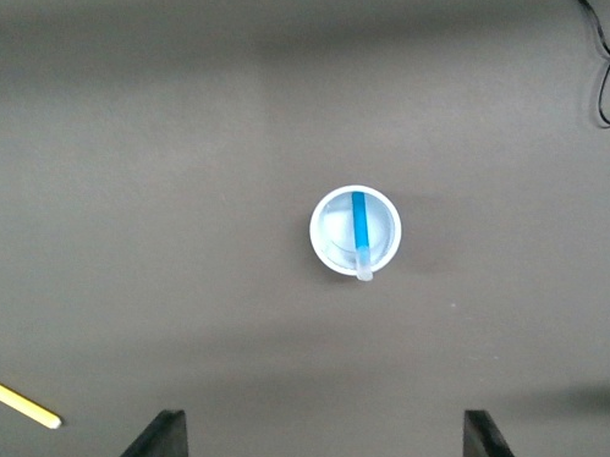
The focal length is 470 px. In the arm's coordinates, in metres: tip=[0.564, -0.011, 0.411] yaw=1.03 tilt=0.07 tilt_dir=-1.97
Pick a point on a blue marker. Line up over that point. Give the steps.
Blue marker: at (363, 231)
Going straight down, the gripper lands at: (357, 266)
Offset right in the image ≈ 0.009 m
Offset up in the image ≈ 0.045 m
Image right, in the arm's axes = (cos(yaw), sin(yaw)) = (cos(1.03), sin(1.03)) = (0.515, 0.857)
Image up, in the arm's axes = (-sin(yaw), cos(yaw)) = (-0.857, 0.515)
Move = offset right × image right + offset up × image up = 0.009 × (0.515, 0.857) + 0.045 × (-0.857, 0.515) = (-0.034, 0.031) m
Target = tip + move = (0.564, -0.011) + (-0.034, 0.031) = (0.530, 0.020) m
Length of the move = √((-0.034)² + 0.031²) = 0.046 m
Lined up before moving (within 0.02 m)? 0.046 ≥ 0.02, so no
